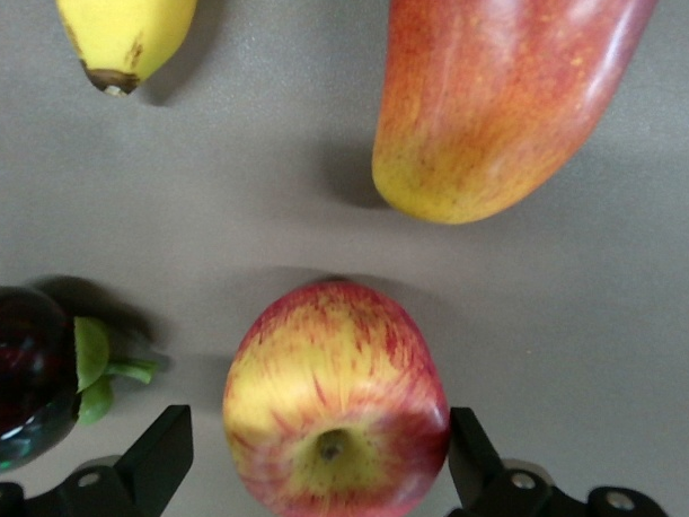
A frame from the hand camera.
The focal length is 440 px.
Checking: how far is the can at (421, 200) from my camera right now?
No can in view, so I can't say.
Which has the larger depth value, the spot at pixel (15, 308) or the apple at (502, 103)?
the spot at pixel (15, 308)
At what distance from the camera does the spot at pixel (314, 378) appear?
0.115m
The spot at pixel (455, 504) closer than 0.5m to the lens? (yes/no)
yes
